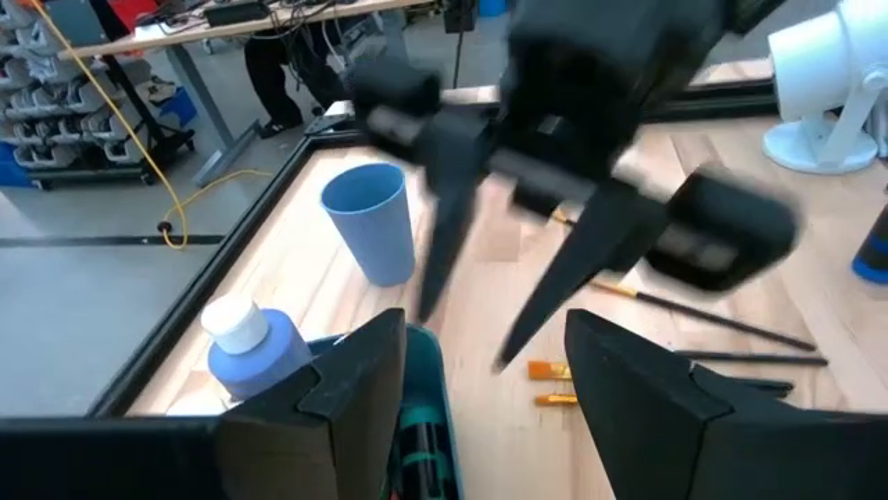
### Which is the closer of the blue cup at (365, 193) and the blue paint bottle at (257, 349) to the gripper's fingertips?
the blue paint bottle

### Does the white cap at (232, 318) have to be shifted right or left in the frame to come in line with the gripper?
right

### For the white cap at (232, 318) to reach the blue cup, which depth direction relative to the camera is needed: farther or closer?
farther

### Is the white cap at (232, 318) located up or down from the blue cup, as seen in the picture?
down

